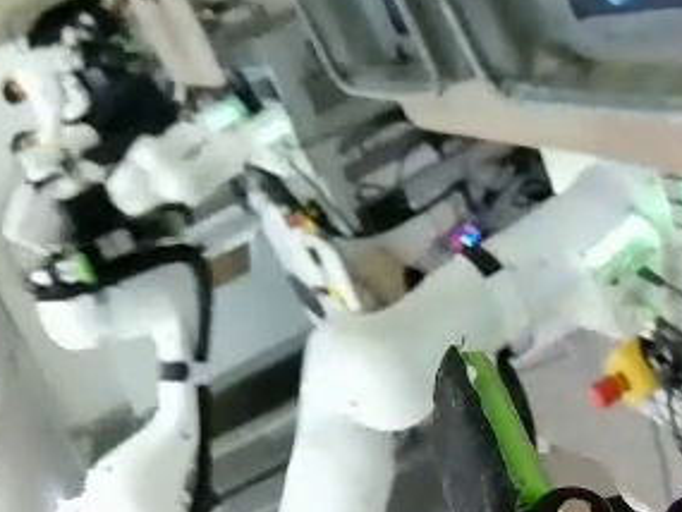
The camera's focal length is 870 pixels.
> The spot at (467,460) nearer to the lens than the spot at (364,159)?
Yes.
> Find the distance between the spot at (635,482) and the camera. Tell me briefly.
Somewhere near 3.43m.
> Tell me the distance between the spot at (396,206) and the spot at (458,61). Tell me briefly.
About 1.79m.
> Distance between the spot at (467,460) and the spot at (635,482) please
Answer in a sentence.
It's about 3.63m.
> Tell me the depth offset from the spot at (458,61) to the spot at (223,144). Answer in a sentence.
I'd say 1.85m.
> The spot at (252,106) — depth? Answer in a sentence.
I'd estimate 2.64m.
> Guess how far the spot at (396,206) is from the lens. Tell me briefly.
2.48m.
